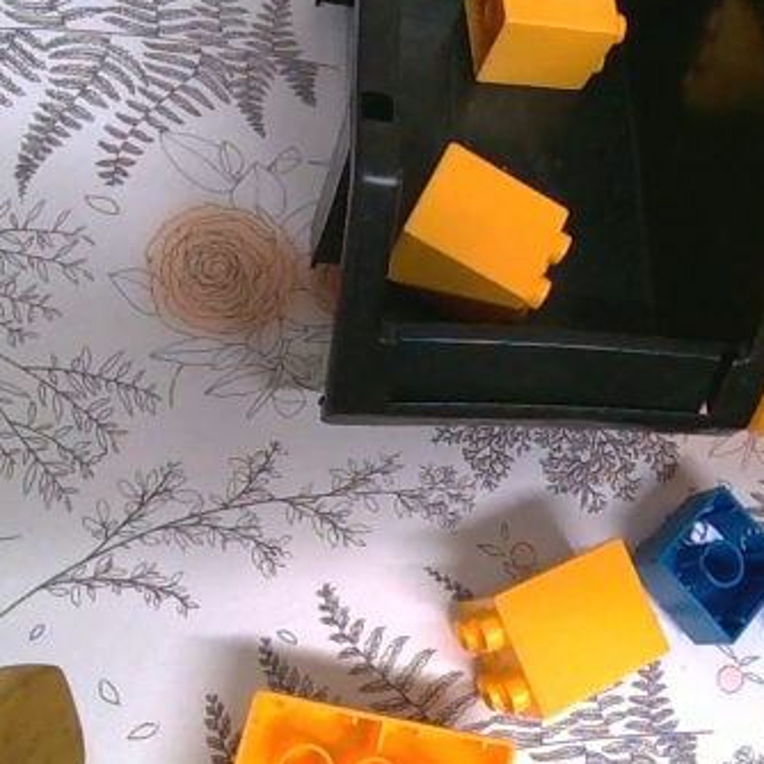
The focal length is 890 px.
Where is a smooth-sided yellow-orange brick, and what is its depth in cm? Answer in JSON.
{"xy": [573, 630], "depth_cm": 21.9}
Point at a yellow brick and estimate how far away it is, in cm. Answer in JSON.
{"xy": [543, 17], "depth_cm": 26.9}
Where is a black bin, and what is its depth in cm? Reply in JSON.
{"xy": [685, 165], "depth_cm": 27.5}
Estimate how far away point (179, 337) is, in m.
0.24
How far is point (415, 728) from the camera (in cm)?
21.1
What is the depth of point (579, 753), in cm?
24.3
